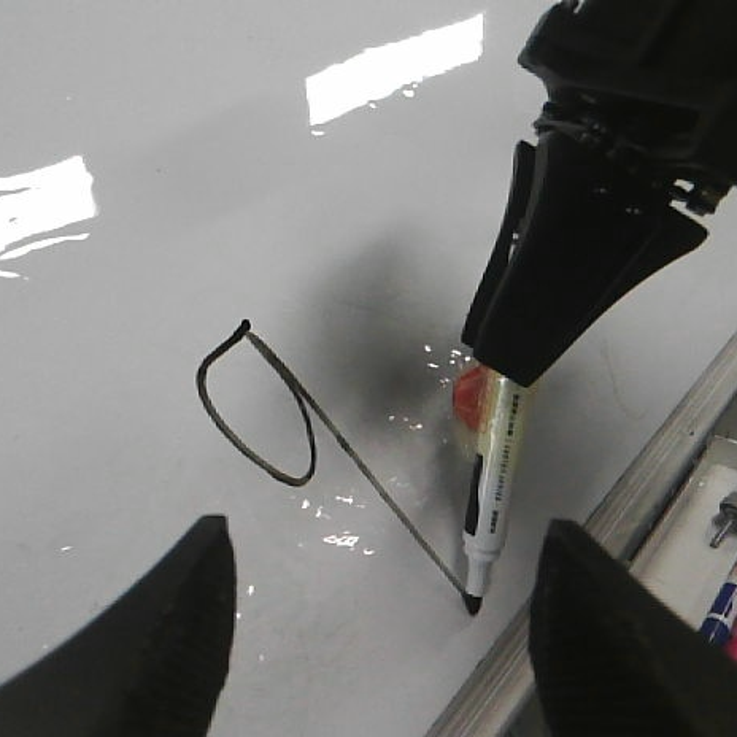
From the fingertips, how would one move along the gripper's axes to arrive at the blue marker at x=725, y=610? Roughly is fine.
Right by 21 centimeters, down by 24 centimeters and forward by 29 centimeters.

